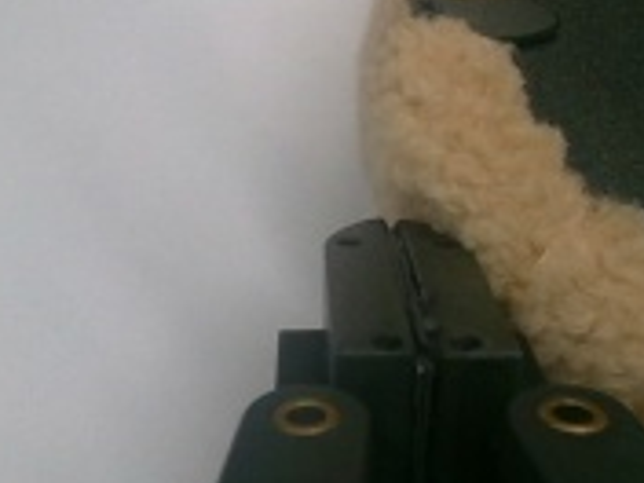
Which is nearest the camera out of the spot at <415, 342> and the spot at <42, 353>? The spot at <415, 342>.
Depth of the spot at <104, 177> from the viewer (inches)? Approx. 4.9 inches.
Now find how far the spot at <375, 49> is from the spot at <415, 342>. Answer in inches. Approx. 1.8 inches.
